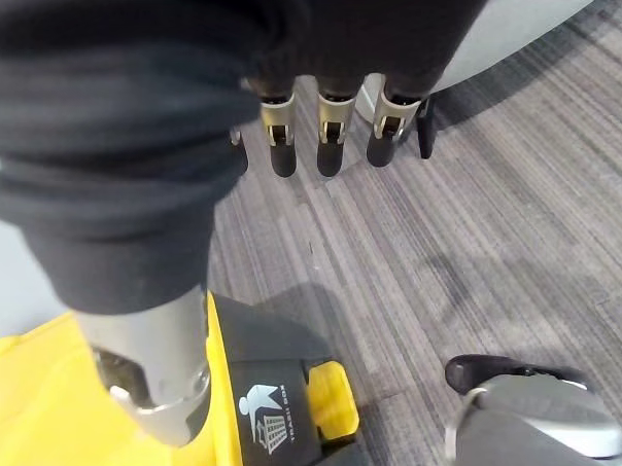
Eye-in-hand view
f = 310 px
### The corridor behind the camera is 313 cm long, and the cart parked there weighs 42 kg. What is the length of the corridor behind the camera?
The corridor behind the camera is 313 cm long.

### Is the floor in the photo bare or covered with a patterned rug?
Bare, with a grey streaked surface

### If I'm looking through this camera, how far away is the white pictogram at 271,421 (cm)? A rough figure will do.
around 35 cm

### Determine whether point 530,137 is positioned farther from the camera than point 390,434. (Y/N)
Y

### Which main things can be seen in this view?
Robot fingers, a black and yellow trash box, grey floor

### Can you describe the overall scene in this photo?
A robot hand with dark coverings and metallic finger joints reaches in over a grey, streaky floor. At the lower left is a black and yellow trash box with a white printed symbol. A rounded pale object is partly visible along the top right edge.

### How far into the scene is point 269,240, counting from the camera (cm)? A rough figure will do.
around 84 cm

